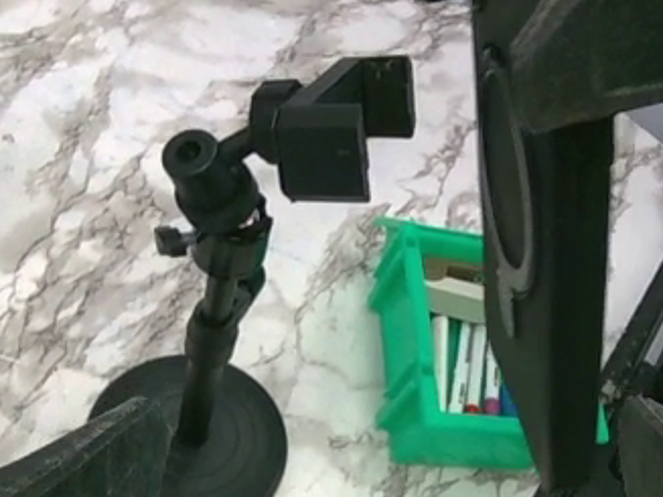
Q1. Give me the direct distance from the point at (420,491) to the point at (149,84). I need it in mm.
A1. 357

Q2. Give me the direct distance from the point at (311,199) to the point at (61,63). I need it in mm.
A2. 437

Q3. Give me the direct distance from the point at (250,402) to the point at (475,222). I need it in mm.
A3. 254

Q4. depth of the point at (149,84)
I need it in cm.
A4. 61.9

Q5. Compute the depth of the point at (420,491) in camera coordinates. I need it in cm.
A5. 48.5

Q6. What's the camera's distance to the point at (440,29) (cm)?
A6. 76.7

